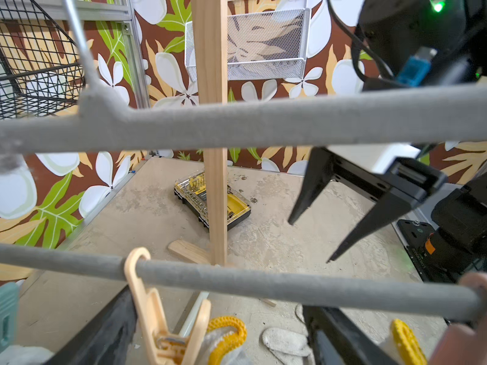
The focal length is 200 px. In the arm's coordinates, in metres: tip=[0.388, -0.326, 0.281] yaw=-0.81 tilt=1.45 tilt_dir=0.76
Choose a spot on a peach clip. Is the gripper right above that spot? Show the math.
Peach clip: pixel (150, 310)
Where the gripper would land: below the image
Error right in the image ≈ -0.030 m
Error up in the image ≈ -0.009 m, ignoring height (the point only appears above the landing spot because of the viewpoint)
Image right, in the arm's axes = (cos(yaw), sin(yaw)) = (cos(-0.81), sin(-0.81)) = (0.689, -0.724)
Image up, in the arm's axes = (-sin(yaw), cos(yaw)) = (0.724, 0.689)
Move = error right × image right + error up × image up = -0.030 × (0.689, -0.724) + (-0.009) × (0.724, 0.689) = (-0.027, 0.016) m
Target = tip + move = (0.388, -0.326) + (-0.027, 0.016) = (0.361, -0.310) m
Length of the move = √((-0.027)² + 0.016²) = 0.031 m
Lined up (within 0.02 m)? 0.031 ≥ 0.02, so no
